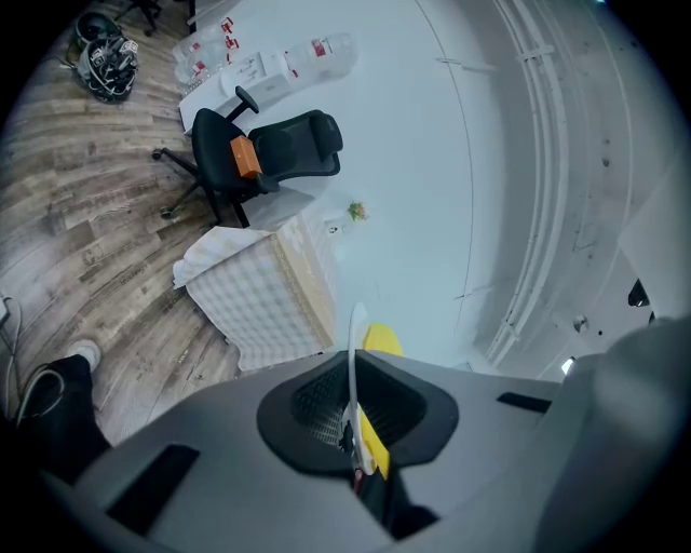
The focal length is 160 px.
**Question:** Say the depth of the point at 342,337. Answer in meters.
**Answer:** Roughly 2.177 meters from the viewpoint.

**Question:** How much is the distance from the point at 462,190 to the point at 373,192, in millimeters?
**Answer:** Close to 889 millimeters.

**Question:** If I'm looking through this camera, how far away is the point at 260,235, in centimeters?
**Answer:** Somewhere near 48.0 centimeters.

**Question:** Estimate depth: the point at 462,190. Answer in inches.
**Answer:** 50.5 inches or so.

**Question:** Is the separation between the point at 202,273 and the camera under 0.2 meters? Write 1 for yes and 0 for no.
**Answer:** 0

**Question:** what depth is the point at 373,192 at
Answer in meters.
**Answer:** Maybe 1.306 meters.

